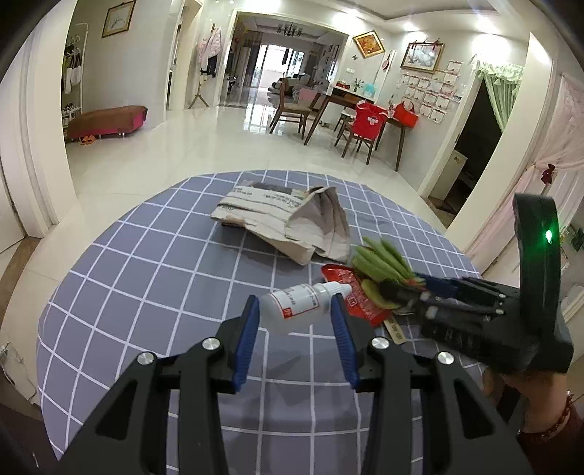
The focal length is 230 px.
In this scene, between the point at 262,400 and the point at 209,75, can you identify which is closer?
the point at 262,400

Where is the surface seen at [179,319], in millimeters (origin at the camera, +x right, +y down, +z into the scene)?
(-88, 55, 150)

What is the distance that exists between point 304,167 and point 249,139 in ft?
2.77

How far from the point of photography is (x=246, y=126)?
9.074 feet

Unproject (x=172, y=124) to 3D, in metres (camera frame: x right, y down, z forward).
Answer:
(-1.688, -1.719, 2.442)

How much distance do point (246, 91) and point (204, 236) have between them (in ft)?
16.59

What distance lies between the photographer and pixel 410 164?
8.564 feet

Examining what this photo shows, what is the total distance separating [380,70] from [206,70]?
3294 millimetres

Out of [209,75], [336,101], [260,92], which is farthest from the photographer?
[260,92]

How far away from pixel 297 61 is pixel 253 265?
5149mm

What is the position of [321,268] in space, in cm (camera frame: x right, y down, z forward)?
(2.8, 2.1, 22.0)

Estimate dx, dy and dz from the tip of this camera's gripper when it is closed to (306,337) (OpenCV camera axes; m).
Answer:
(0.010, 0.036, 0.035)

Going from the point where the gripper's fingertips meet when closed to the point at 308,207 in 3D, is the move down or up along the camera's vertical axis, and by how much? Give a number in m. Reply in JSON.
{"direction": "up", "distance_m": 0.079}

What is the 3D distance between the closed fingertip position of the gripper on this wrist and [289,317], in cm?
1.5

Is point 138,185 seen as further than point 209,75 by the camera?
No

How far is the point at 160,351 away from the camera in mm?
128

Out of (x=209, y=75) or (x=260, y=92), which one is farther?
(x=260, y=92)

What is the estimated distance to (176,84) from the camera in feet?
8.62

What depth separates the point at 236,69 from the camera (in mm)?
3469

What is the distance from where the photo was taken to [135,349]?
12.1 centimetres

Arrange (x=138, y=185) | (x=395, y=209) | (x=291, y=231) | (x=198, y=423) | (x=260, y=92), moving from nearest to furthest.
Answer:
(x=198, y=423)
(x=291, y=231)
(x=395, y=209)
(x=138, y=185)
(x=260, y=92)

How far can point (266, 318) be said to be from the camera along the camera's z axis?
11.9 centimetres

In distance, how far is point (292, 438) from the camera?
0.11 metres

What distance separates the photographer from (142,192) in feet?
4.35

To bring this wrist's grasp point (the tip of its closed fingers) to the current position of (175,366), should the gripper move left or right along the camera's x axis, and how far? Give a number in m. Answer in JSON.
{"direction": "left", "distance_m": 0.044}

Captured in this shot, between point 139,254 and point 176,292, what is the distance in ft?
0.19

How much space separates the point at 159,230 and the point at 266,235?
11.5cm
